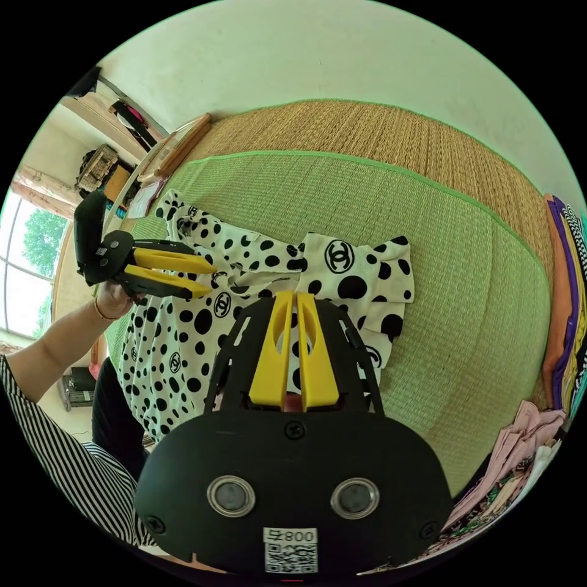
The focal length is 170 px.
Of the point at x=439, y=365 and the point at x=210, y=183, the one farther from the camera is the point at x=210, y=183.
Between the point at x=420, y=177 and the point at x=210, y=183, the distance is 45 cm.
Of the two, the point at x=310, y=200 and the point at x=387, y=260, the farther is the point at x=310, y=200.
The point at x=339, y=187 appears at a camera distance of 23 cm.
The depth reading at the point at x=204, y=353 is 24 cm.
